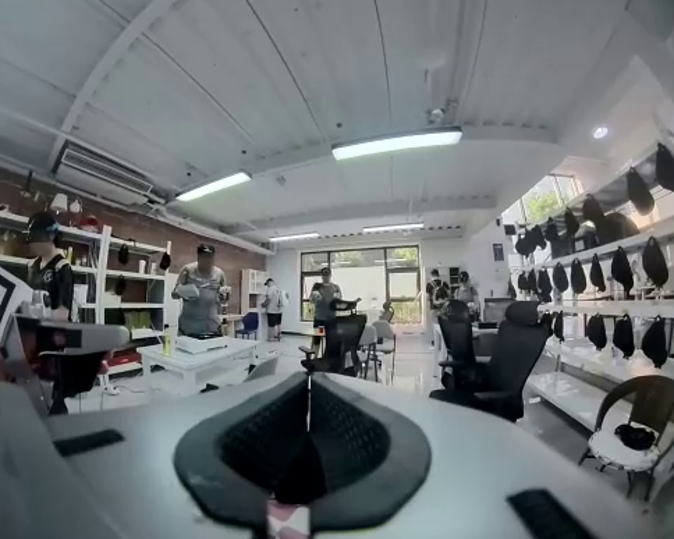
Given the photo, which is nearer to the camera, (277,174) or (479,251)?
(277,174)

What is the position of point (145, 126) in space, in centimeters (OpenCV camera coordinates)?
(-190.5, -149.5, 136.2)

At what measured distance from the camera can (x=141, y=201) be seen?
2308 mm

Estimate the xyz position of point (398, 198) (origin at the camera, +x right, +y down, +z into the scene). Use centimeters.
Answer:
(111.8, -126.1, 360.9)

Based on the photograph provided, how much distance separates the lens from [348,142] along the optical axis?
1.722 m

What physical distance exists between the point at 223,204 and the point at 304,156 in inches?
83.66

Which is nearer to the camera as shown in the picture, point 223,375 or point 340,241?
point 223,375

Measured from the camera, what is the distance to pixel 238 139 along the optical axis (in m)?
1.934

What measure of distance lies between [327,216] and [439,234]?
2.805 meters

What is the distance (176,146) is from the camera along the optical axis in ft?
5.907

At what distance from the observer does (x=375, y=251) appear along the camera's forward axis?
5.046 meters

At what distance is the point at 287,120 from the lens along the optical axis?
1768 millimetres

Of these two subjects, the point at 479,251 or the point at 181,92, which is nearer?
the point at 181,92

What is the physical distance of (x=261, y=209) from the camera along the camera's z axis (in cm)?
383.2

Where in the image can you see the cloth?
[287, 529]

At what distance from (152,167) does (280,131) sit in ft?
6.172

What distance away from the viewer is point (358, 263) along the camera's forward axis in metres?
5.116

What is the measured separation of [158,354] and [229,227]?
13.582 feet
